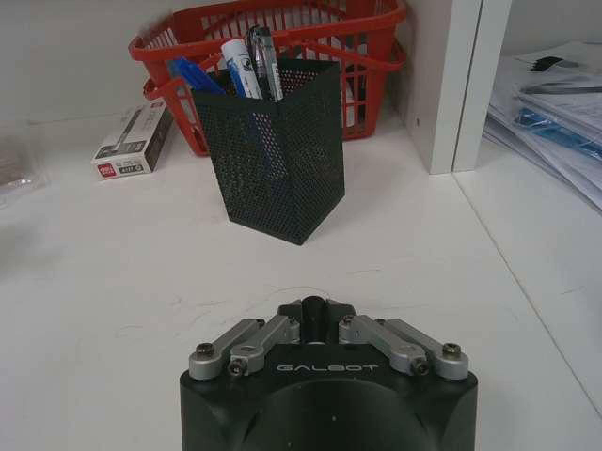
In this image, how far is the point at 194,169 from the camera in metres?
0.374

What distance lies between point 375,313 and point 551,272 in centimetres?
11.5

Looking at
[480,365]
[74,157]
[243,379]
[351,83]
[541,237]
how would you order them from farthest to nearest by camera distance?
[74,157] → [351,83] → [541,237] → [480,365] → [243,379]

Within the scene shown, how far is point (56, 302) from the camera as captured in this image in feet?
0.851

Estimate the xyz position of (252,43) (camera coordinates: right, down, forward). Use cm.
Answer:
(-3.2, -13.3, 26.2)

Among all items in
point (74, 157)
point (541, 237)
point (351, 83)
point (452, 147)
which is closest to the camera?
point (541, 237)

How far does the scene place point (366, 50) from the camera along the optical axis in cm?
31.5

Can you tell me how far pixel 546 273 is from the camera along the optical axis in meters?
0.228

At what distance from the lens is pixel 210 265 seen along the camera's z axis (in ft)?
0.882

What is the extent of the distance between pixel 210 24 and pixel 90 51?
0.537 ft

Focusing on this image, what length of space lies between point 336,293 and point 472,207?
133 mm

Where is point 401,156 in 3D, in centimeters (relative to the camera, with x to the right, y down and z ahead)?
(9.9, -6.9, 34.7)

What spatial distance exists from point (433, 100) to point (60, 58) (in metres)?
0.467

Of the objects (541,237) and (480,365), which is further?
(541,237)

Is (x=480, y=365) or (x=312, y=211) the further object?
(x=312, y=211)

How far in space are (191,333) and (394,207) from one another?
0.178m

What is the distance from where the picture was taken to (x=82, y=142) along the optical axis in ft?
1.516

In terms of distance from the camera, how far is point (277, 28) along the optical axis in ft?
1.449

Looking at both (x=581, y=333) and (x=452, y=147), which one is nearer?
(x=581, y=333)

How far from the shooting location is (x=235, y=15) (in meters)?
0.433

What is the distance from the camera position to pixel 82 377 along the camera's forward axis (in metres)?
0.212

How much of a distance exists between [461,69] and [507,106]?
4.24 inches

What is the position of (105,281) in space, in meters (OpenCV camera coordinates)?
(-0.140, 0.038, 0.269)
